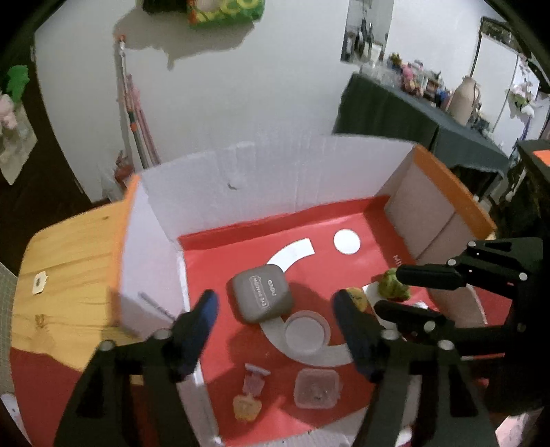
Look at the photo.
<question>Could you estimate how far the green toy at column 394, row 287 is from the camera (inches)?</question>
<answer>7.0</answer>
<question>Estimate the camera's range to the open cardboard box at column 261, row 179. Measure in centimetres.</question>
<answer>18.0</answer>
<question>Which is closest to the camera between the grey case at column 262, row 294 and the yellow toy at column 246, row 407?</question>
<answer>yellow toy</answer>
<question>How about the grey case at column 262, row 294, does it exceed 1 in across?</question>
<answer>yes</answer>
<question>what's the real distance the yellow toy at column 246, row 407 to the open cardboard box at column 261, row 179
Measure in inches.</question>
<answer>7.4</answer>
